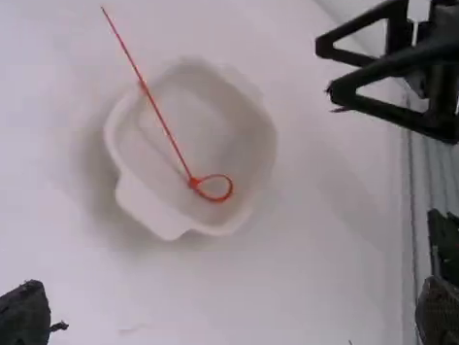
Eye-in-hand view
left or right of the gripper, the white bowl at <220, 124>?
Going by the photo, left.
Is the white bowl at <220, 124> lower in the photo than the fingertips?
No.
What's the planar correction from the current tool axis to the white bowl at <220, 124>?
The gripper should go 1.4 centimeters to the left and 7.9 centimeters down.
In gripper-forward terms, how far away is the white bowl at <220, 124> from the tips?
The white bowl at <220, 124>: 33.4 centimeters.
